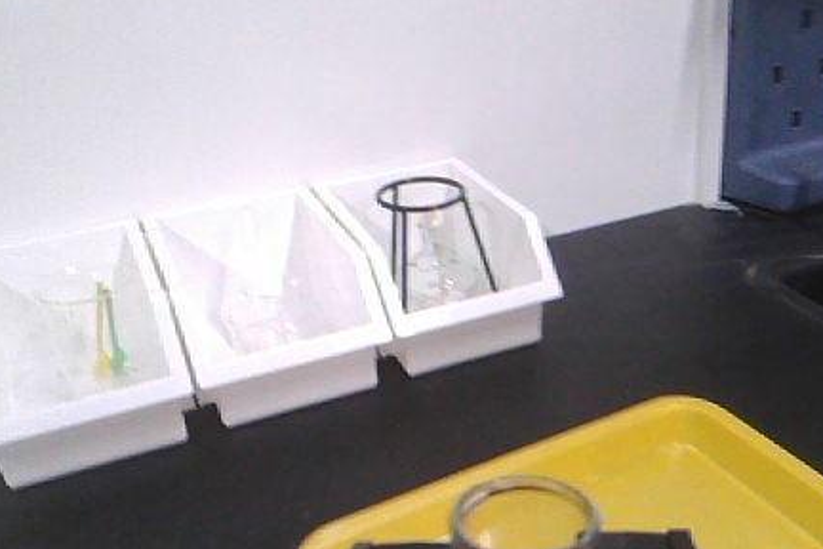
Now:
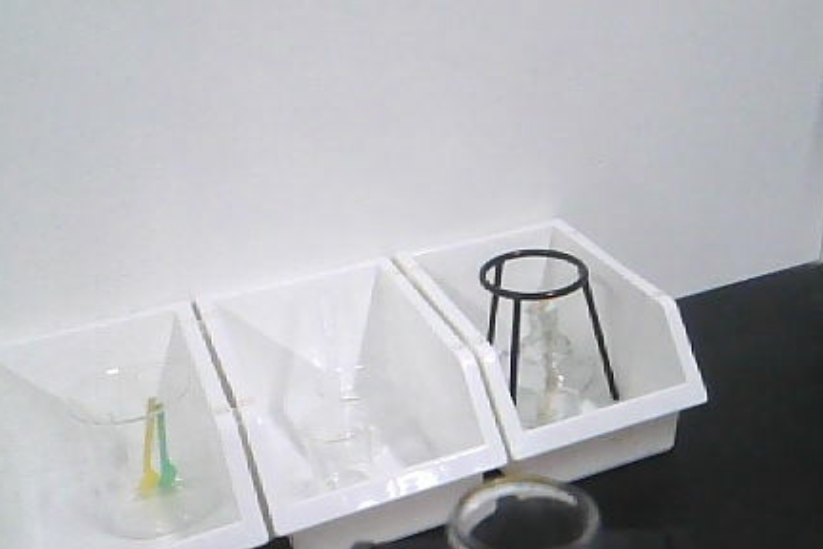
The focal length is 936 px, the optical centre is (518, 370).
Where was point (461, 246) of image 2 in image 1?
[370, 179]
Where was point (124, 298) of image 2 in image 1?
[81, 216]
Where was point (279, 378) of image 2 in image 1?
[214, 288]
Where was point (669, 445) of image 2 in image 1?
[536, 337]
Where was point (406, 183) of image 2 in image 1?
[320, 124]
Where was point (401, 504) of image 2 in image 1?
[307, 369]
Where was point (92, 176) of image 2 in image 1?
[52, 111]
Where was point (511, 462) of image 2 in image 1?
[396, 339]
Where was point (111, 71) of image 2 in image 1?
[67, 24]
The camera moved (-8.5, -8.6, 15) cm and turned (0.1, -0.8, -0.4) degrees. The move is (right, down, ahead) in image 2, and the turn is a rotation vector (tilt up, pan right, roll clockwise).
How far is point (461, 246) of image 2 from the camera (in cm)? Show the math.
Same point in image 1: (370, 179)
Lens distortion: small
Corrected for the turn = (370, 179) rotated by (-0.1, 0.8, 0.4) degrees = (385, 180)
Parallax in x = 385 - 461 = -76 px
Pixels from centre = 385 - 518 = -133 px
Depth = (focal length × move right - pixels from centre × move ahead) / parallax = (936 × (-8.5) - (-133) × 15) / (-76) = (-7956 - (-1995)) / (-76) = -5961 / (-76) = 78.4 cm
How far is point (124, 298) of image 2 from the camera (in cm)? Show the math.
Same point in image 1: (81, 216)
Lens distortion: small
Corrected for the turn = (81, 216) rotated by (-0.1, 0.8, 0.4) degrees = (98, 216)
Parallax in y = 216 - 298 = -82 px
Pixels from centre = 216 - 370 = -154 px
Depth = (focal length × move down - pixels from centre × move ahead) / parallax = (936 × (-8.6) - (-154) × 15) / (-82) = (-8049.6 - (-2310)) / (-82) = -5739.6 / (-82) = 70.0 cm
